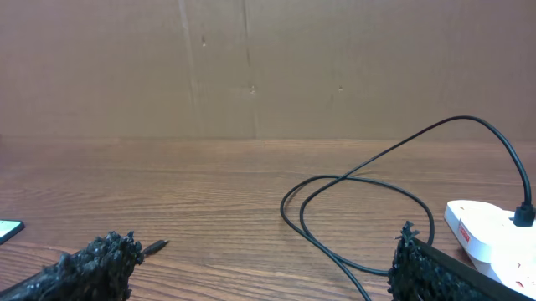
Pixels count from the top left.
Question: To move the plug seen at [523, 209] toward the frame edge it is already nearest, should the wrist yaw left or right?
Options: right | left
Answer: left

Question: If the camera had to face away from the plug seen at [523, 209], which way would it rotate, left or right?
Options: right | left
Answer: left

